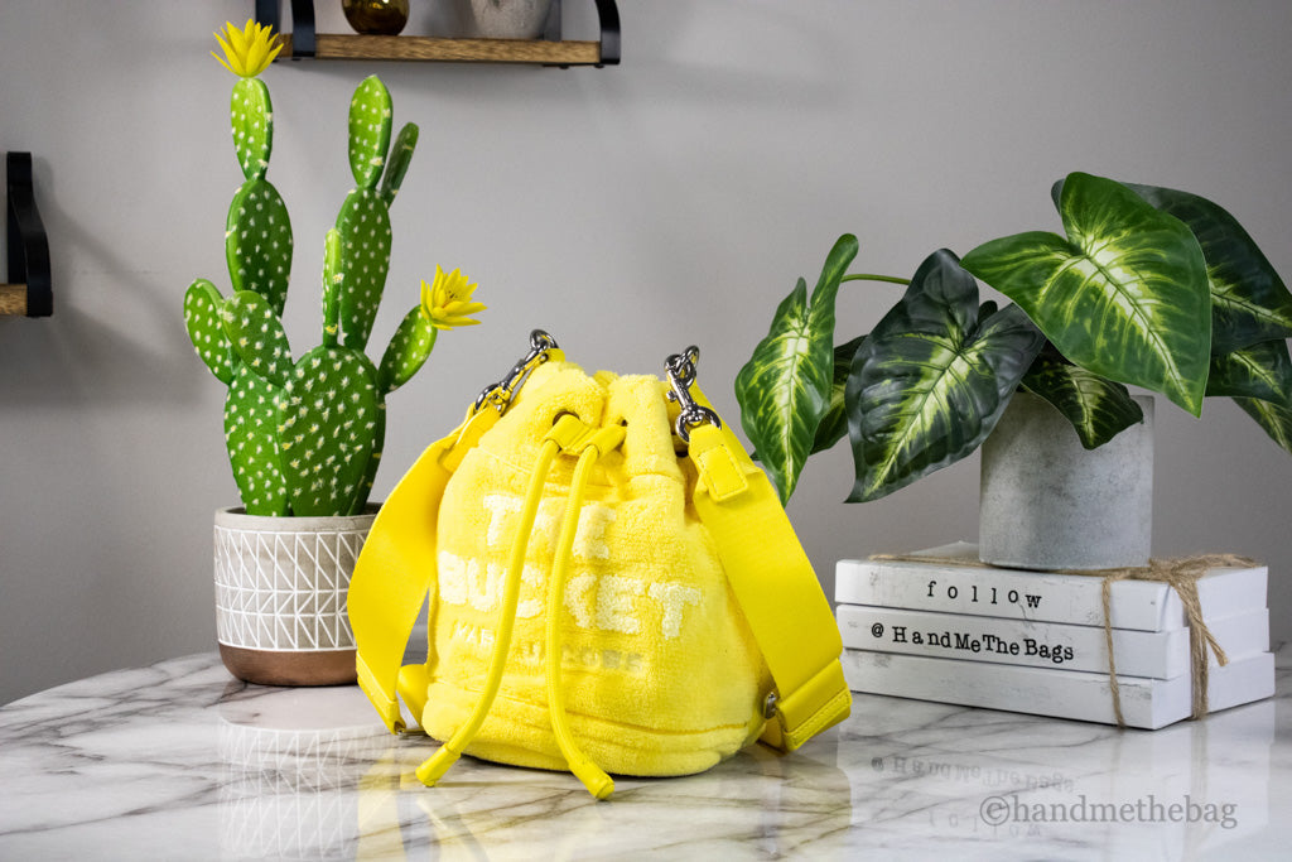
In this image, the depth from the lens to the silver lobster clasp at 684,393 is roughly 103.7cm.
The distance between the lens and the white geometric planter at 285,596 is 118.4cm.
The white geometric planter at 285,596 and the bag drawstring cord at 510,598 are 26.4cm apart.
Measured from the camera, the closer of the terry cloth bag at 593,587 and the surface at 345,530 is the terry cloth bag at 593,587.
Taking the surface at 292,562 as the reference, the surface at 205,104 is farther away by 36.7cm.
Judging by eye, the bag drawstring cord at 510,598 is 97.6cm from the camera.
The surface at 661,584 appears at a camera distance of 98.0cm.
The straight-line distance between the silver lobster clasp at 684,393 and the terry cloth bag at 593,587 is 12.7cm.
